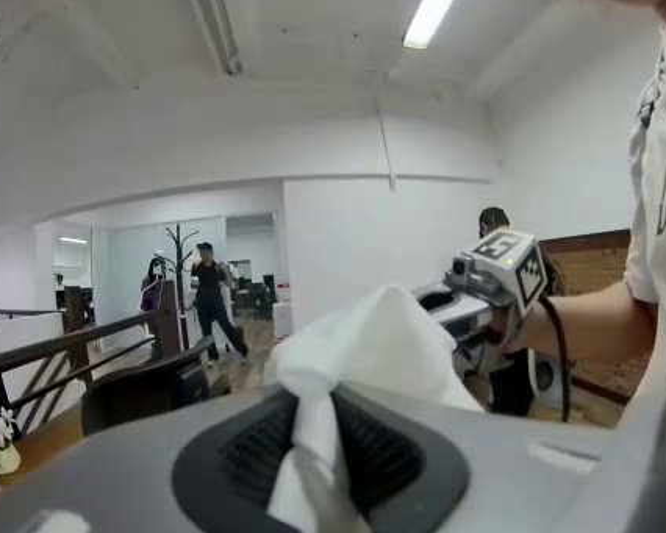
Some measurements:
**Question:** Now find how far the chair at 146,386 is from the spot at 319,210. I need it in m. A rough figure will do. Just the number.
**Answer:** 2.0

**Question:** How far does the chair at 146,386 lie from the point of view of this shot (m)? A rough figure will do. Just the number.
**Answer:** 0.3

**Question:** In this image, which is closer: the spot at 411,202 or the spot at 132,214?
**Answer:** spot at 411,202

